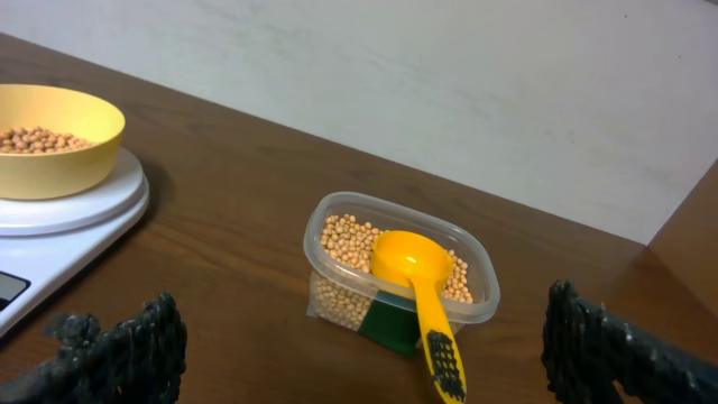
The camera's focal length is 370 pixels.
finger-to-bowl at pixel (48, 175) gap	26.5 cm
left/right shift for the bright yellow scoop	right 3.1 cm
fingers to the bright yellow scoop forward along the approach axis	16.3 cm
